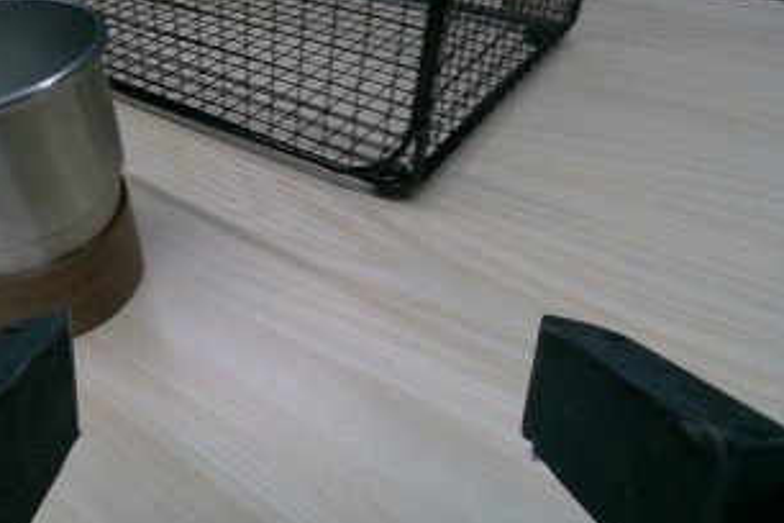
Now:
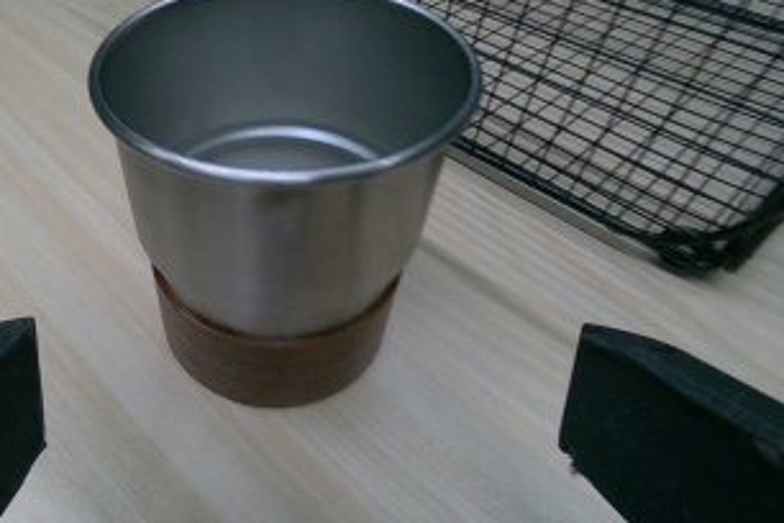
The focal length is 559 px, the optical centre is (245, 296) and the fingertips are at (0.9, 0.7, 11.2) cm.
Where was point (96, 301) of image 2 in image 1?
out of view
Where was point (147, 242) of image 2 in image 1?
out of view
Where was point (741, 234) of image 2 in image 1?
[405, 154]
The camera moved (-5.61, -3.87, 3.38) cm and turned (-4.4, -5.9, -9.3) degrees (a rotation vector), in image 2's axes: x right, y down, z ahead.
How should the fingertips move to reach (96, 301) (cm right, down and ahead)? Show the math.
In image 1: out of view, so can't triangulate
Estimated depth ≈ 18.3 cm
Right of the camera = (x - centre x) * depth / focal length = (96 - 245) * 18.3 / 559 = -4.9 cm
Down from the camera = (y - centre y) * depth / focal length = (301 - 296) * 18.3 / 559 = 0.2 cm
From the fingertips = (right, down, depth) - fingertips = (-4.9, 0.2, 18.3) - (0.9, 0.7, 11.2) = (-5.8, -0.5, 7.1) cm
Would the fingertips close on that exact spot? no
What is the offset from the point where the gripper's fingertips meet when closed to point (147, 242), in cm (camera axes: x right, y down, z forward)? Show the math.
In image 1: out of view, so can't triangulate
Estimated depth ≈ 12.8 cm
Right of the camera = (x - centre x) * depth / focal length = (147 - 245) * 12.8 / 559 = -2.2 cm
Down from the camera = (y - centre y) * depth / focal length = (242 - 296) * 12.8 / 559 = -1.2 cm
From the fingertips = (right, down, depth) - fingertips = (-2.2, -1.2, 12.8) - (0.9, 0.7, 11.2) = (-3.1, -1.9, 1.6) cm
Would the fingertips close on that exact spot? no
